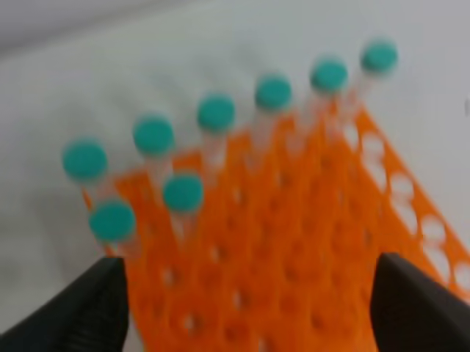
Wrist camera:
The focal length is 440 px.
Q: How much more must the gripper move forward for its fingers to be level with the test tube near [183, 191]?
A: About 13 centimeters.
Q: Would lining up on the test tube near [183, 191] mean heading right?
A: No.
